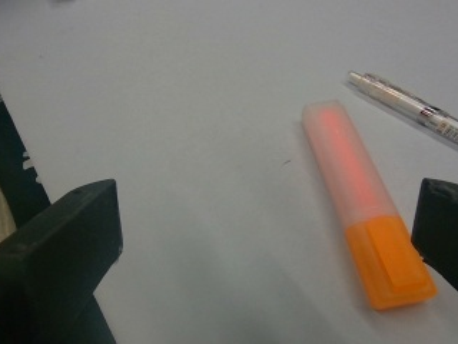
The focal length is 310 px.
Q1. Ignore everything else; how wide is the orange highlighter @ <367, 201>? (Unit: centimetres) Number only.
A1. 2.6

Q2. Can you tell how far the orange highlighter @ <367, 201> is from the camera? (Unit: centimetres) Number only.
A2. 15.0

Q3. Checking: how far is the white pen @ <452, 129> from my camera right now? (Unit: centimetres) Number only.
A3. 18.0

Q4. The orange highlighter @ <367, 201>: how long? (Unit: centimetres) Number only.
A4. 11.5

